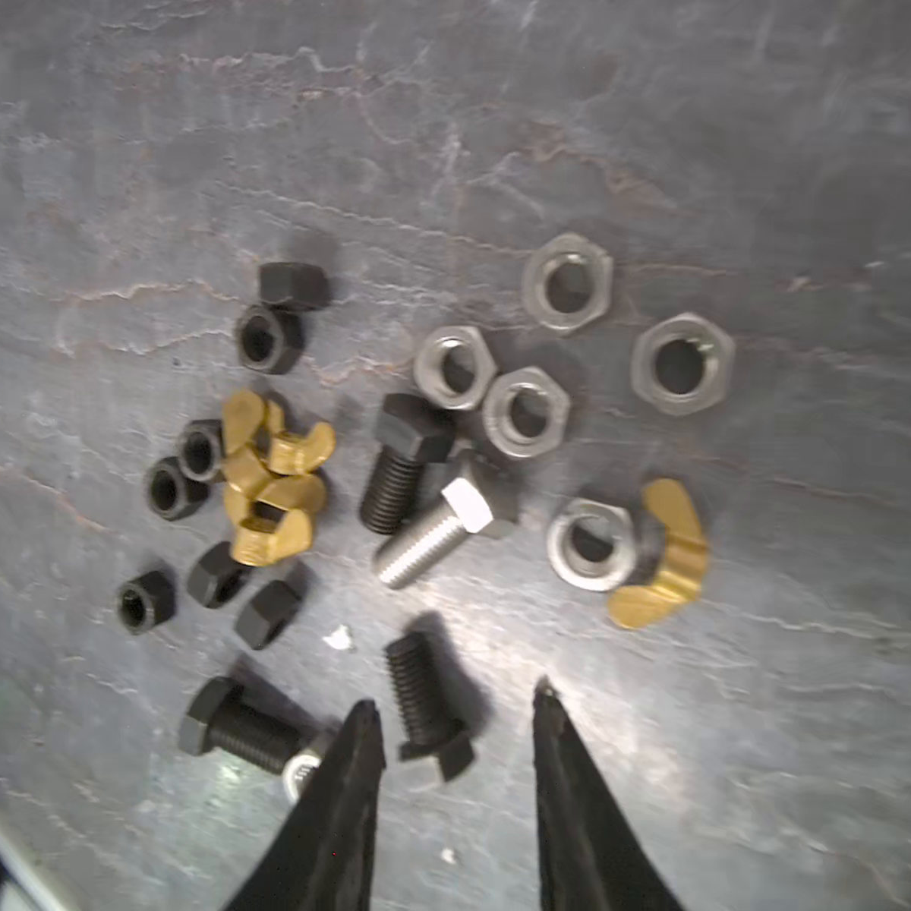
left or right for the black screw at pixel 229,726 Left
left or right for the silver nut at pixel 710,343 Right
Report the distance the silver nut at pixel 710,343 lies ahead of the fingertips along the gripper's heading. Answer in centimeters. 6.9 centimeters
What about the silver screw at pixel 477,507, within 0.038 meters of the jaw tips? No
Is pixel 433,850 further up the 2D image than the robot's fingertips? No
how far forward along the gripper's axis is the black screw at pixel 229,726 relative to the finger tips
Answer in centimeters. 6.6 centimeters
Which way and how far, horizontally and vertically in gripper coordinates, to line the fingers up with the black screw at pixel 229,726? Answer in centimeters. 8.6 centimeters left, then 8.7 centimeters down
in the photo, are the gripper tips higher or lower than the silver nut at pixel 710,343 Lower
